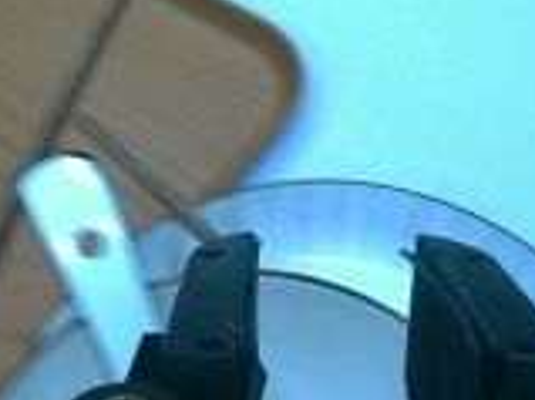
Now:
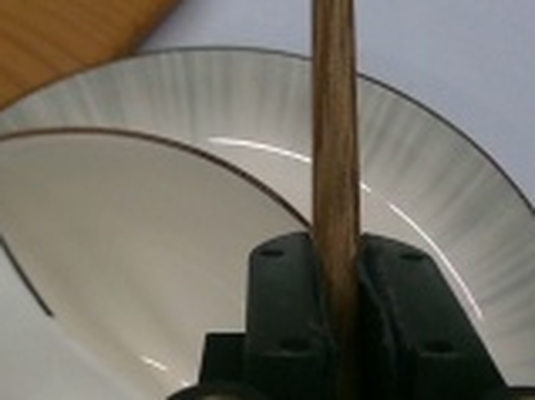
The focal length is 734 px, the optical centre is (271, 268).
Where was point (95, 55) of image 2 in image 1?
[208, 177]
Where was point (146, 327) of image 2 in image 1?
out of view
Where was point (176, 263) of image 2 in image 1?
[313, 384]
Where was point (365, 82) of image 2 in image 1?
[465, 215]
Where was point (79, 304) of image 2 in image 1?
out of view
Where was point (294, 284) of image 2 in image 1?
on the gripper
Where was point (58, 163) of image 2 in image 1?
hidden
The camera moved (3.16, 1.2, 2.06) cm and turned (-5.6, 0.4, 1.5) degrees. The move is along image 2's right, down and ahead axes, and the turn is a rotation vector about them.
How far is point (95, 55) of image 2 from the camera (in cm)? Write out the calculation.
Same point in image 1: (208, 177)
Lens distortion: small
Corrected for the turn = (208, 177) rotated by (5.6, -0.4, -1.5) degrees = (198, 105)
Disparity in x = 198 − 95 = 103 px
Pixels from centre = 198 − 271 = -73 px
Depth = (focal length × move right − pixels from centre × move ahead) ÷ disparity = (734 × 3.16 − (-73) × 2.06) ÷ 103 = (2319.44 − (-150.38)) ÷ 103 = 2469.82 ÷ 103 = 24.0 cm
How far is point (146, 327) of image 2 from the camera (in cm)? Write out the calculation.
Same point in image 1: out of view, so can't triangulate
Depth by eye ≈ 17.6 cm
